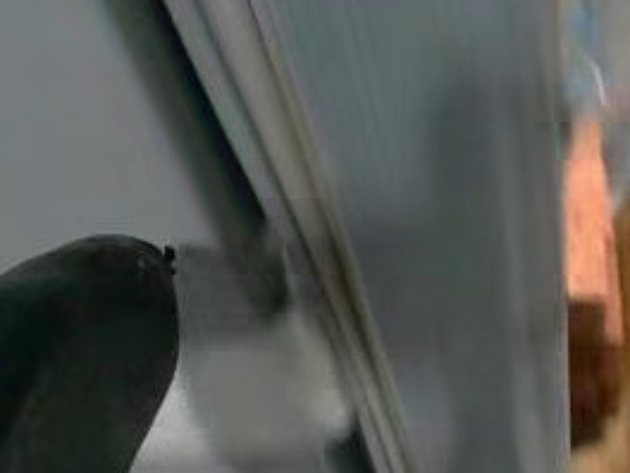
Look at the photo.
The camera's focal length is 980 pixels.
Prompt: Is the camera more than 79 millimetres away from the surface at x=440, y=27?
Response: Yes.

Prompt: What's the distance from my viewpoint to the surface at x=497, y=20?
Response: 104 millimetres.

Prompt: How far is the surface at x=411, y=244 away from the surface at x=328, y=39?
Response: 36 millimetres.

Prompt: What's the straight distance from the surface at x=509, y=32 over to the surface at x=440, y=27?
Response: 8 millimetres.

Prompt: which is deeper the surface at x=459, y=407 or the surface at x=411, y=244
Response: The surface at x=459, y=407.

